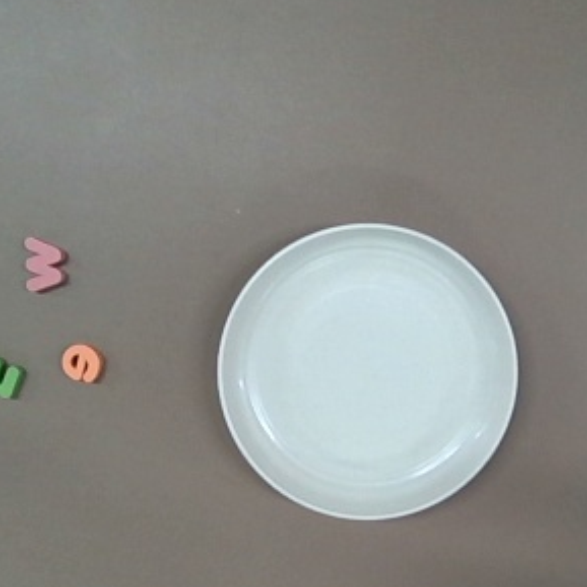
> How wide should I open the fingers to get around the empty beige plate?
(A) 9cm (B) 44cm (C) 95cm (D) 20cm
D
